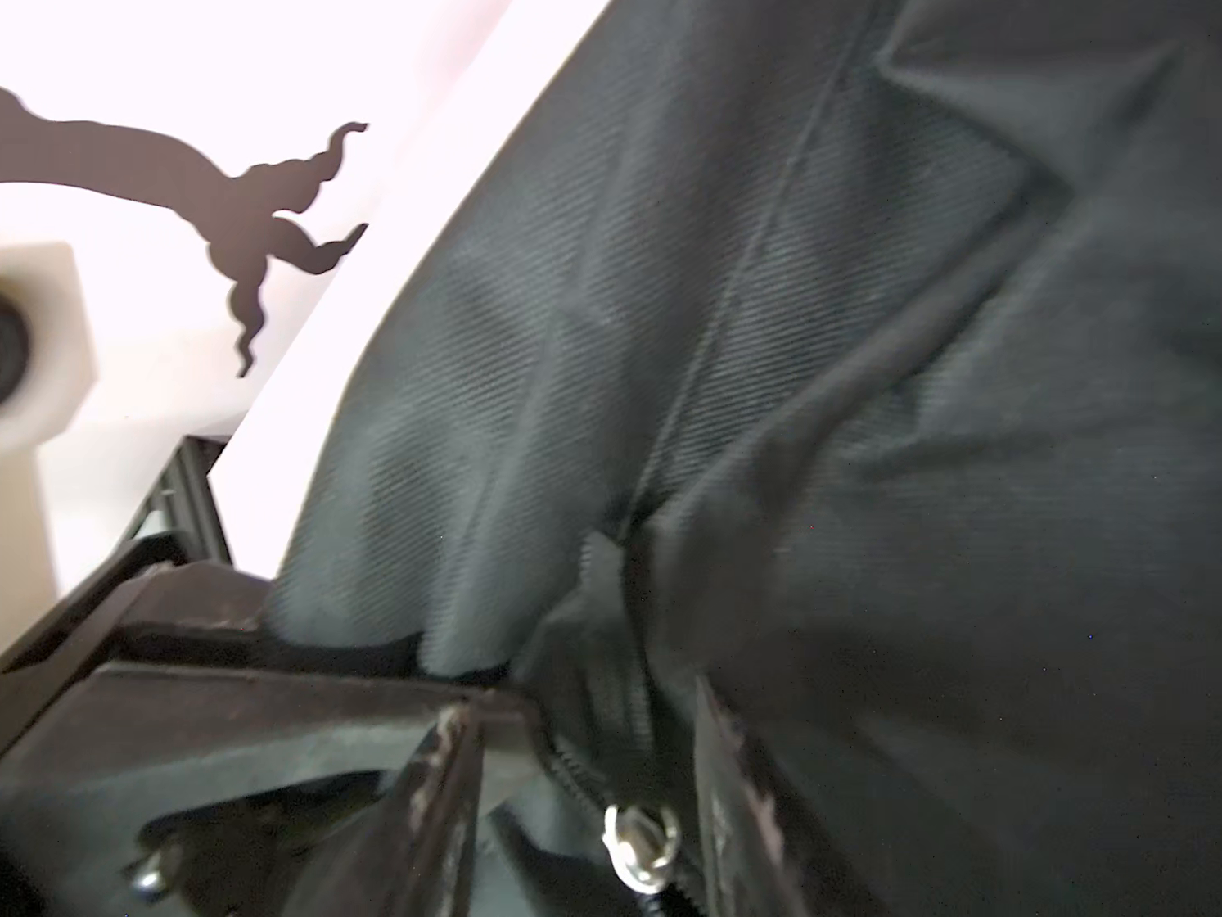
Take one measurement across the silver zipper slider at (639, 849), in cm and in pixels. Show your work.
True span ≈ 1.3 cm
Edges: (607, 849), (678, 851)
Span in the image = sqrt((678 - 607)^2 + (851 - 849)^2) = 71 px
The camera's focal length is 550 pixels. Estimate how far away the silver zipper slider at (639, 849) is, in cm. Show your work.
Distance = focal length * true span / span in the image = 550 * 1.3 / 71 = 10.1 cm
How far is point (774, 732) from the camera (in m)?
0.100
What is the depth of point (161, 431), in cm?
50.6
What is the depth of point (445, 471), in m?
0.098
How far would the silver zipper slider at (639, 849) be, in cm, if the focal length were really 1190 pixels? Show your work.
Distance = focal length * true span / span in the image = 1190 * 1.3 / 71 = 21.8 cm
